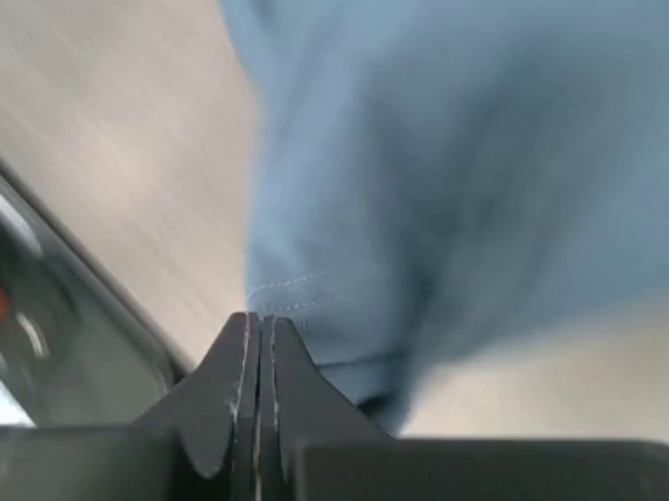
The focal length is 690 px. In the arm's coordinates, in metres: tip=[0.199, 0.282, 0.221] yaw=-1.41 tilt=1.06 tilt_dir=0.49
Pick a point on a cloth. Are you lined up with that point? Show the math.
Cloth: at (533, 131)
Where the gripper would land if lowered vertically: (483, 322)
Gap right in the image ≈ 0.027 m
Gap up in the image ≈ 0.090 m
Image right, in the arm's axes = (cos(yaw), sin(yaw)) = (cos(-1.41), sin(-1.41)) = (0.160, -0.987)
Image up, in the arm's axes = (-sin(yaw), cos(yaw)) = (0.987, 0.160)
Move = gap right * image right + gap up * image up = 0.027 * (0.160, -0.987) + 0.090 * (0.987, 0.160) = (0.093, -0.012) m
New position = tip + move = (0.199, 0.282) + (0.093, -0.012) = (0.292, 0.270) m
Length of the move = sqrt(0.093^2 + (-0.012)^2) = 0.094 m
Lined up (within 0.02 m)? 0.094 >= 0.02, so no
